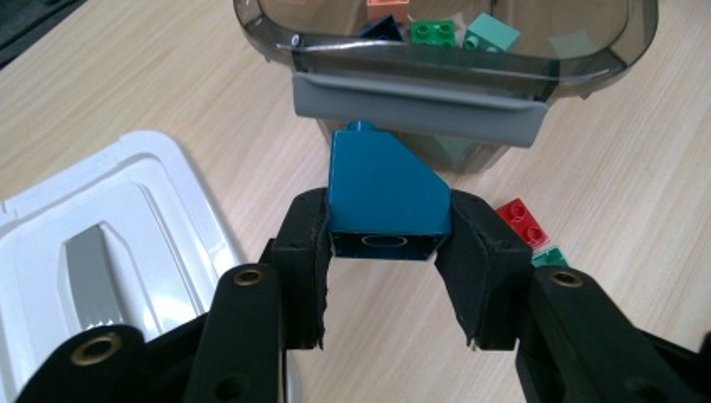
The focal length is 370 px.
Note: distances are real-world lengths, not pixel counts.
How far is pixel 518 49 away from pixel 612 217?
5.72 inches

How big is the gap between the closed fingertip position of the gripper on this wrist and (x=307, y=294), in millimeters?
45

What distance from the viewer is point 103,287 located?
0.23 m

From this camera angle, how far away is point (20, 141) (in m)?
0.29

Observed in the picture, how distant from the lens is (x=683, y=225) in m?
0.23

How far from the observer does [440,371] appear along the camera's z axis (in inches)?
8.39

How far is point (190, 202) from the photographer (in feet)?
0.83

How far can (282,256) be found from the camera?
0.242ft

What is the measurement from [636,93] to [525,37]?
0.298 feet

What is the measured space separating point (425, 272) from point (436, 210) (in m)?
0.14

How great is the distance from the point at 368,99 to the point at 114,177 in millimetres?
227

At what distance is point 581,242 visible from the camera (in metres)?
0.23

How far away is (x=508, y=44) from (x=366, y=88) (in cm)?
16.6

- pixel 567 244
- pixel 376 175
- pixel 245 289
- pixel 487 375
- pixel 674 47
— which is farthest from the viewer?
pixel 674 47

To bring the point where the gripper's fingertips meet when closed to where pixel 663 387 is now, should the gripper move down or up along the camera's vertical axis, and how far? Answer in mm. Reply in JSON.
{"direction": "down", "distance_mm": 16}

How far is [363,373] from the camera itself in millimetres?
216

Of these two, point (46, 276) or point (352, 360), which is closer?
point (352, 360)

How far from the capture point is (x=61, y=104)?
0.30 meters

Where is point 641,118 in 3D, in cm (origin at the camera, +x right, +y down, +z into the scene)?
(20.6, -6.0, 26.0)

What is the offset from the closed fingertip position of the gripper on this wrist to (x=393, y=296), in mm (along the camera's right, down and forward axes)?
(14, 52, 116)

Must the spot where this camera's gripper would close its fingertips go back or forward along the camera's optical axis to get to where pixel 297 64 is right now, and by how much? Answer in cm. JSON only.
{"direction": "forward", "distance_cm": 2.9}

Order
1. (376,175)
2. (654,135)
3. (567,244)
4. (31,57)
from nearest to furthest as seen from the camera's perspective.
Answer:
(376,175) < (567,244) < (654,135) < (31,57)

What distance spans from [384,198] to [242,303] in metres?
0.05

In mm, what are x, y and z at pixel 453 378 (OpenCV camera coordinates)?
(57, 103, 211)

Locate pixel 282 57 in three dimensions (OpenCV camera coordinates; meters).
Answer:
(-0.029, -0.057, 0.143)

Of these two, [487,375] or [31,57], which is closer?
[487,375]

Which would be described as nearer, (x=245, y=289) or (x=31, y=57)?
(x=245, y=289)
